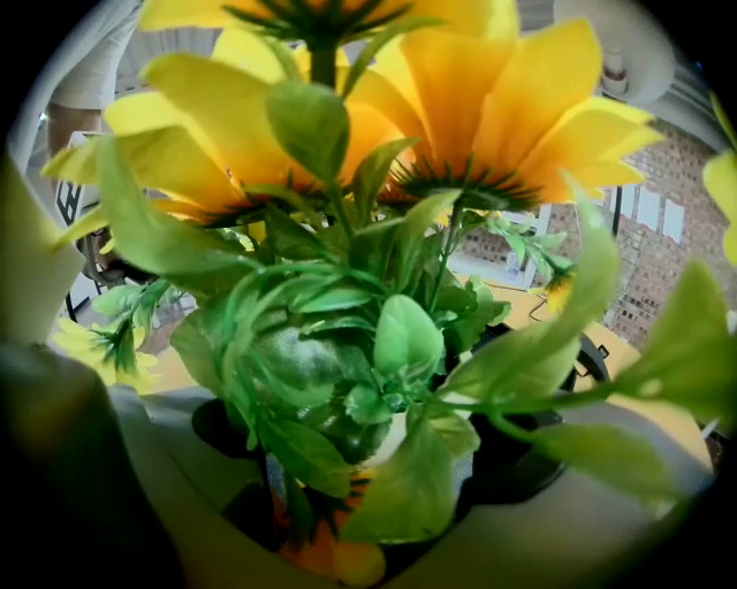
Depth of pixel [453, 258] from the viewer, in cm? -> 139.4
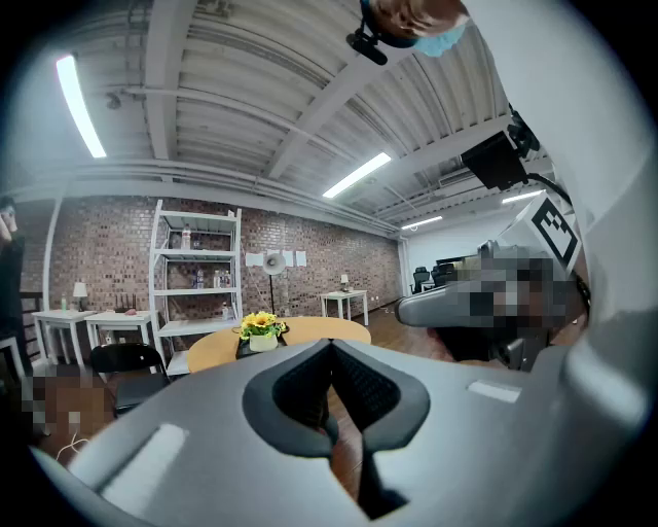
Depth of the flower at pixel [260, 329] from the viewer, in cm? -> 57.1
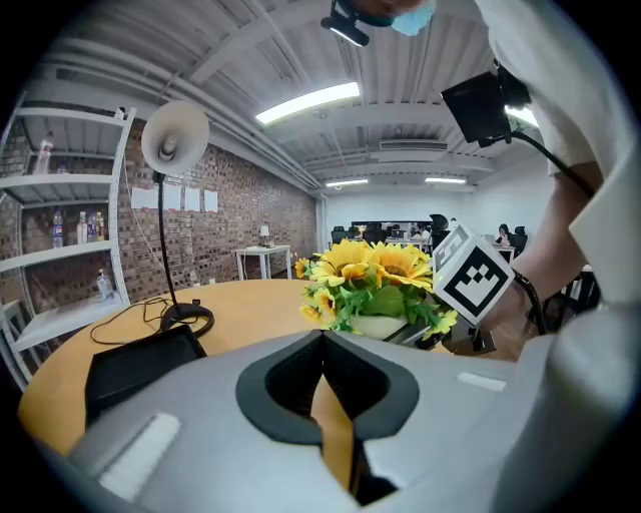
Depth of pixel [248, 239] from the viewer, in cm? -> 247.8
